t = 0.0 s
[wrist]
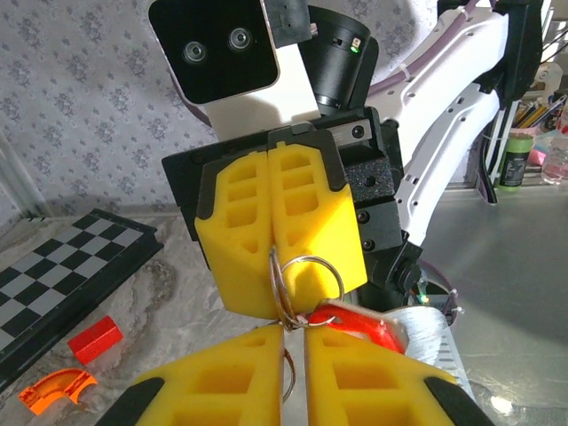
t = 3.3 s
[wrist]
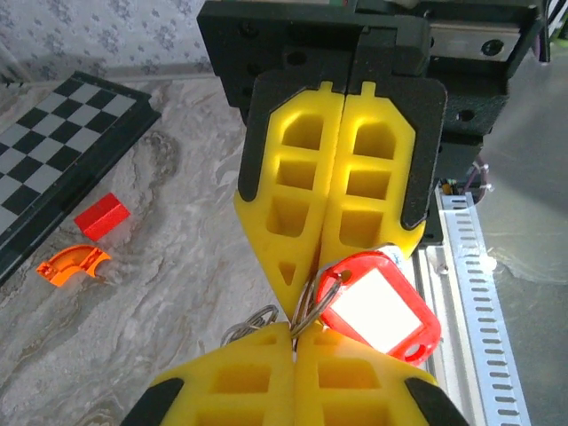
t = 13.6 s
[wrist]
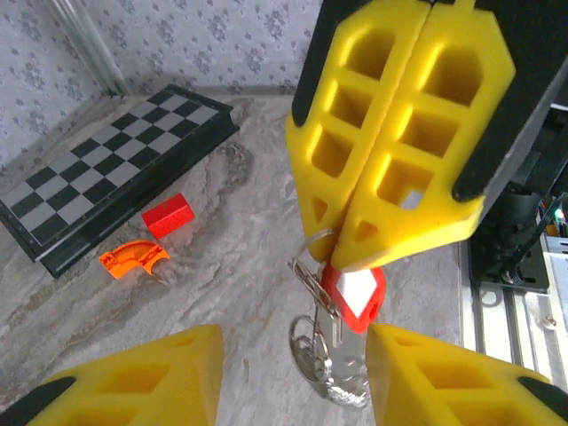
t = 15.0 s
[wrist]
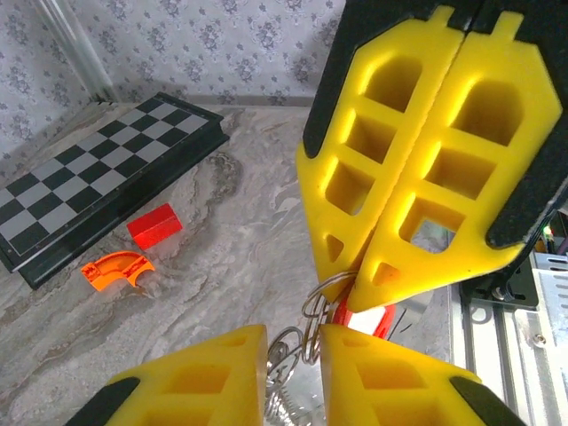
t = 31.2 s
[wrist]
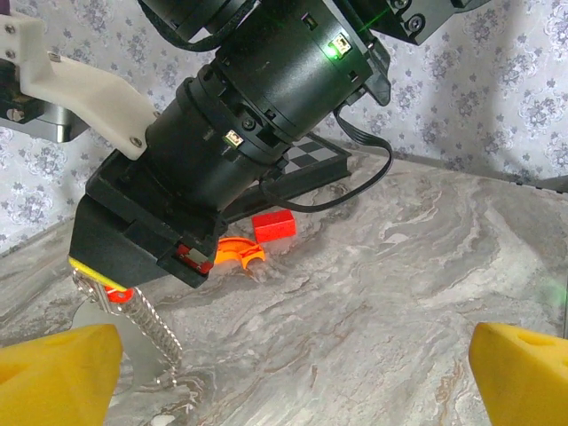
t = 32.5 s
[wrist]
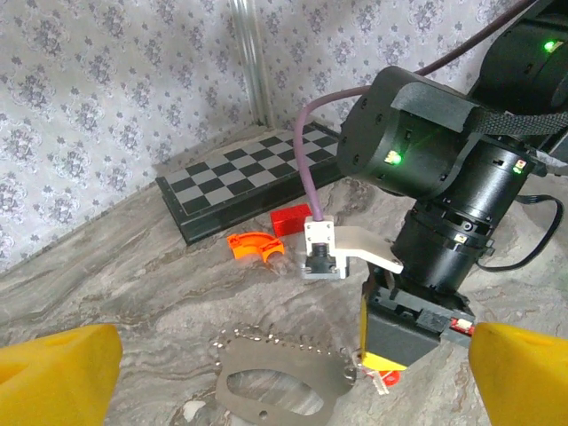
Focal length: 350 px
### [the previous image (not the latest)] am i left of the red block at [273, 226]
nope

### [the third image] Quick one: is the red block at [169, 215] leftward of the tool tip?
yep

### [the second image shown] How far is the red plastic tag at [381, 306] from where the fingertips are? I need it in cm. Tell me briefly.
approx 2.6 centimetres

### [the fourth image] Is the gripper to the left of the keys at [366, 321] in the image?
yep

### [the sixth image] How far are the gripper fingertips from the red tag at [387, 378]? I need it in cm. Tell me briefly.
It measures 25.9 centimetres.

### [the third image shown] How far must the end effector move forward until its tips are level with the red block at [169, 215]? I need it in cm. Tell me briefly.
Around 33.9 centimetres to go.

